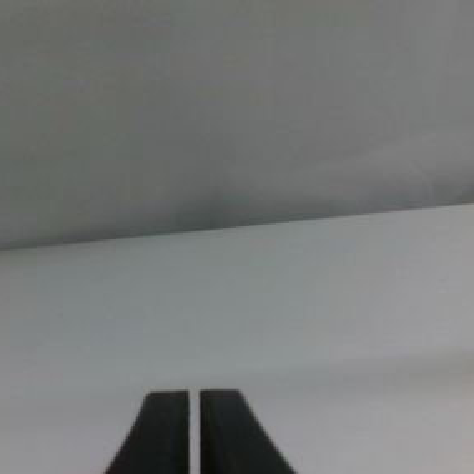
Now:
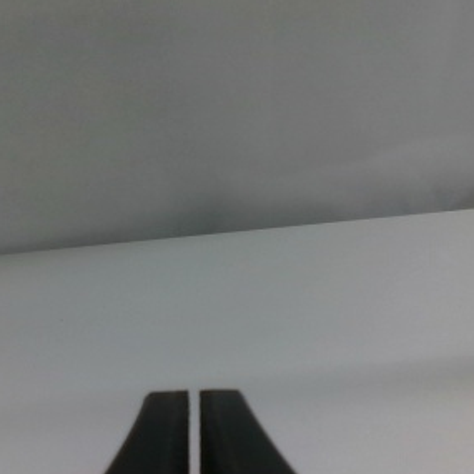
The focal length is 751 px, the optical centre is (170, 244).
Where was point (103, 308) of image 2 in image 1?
[103, 304]
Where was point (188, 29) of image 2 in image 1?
[187, 23]
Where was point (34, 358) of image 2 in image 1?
[33, 355]
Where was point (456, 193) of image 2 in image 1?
[457, 188]
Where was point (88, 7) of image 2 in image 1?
[87, 2]
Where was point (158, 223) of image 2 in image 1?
[158, 219]
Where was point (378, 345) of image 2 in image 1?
[378, 341]
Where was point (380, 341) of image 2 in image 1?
[380, 337]
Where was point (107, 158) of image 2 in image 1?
[106, 154]
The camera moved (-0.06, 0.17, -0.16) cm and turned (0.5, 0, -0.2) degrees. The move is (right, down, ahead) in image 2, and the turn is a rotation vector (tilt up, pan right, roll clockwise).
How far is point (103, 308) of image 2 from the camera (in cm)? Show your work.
Match in image 1: (103, 304)
Lens distortion: small
Without the rotation = (103, 304) rotated by (-0.5, 0, 0.2) degrees = (103, 310)
Parallax in y = 310 - 308 = 2 px, too small to triangulate
Depth: about 50.8 cm
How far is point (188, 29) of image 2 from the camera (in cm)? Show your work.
Match in image 1: (187, 23)
Lens distortion: small
Without the rotation = (187, 23) rotated by (-0.5, 0, 0.2) degrees = (188, 30)
Parallax in y = 30 - 29 = 1 px, too small to triangulate
Depth: about 53.3 cm
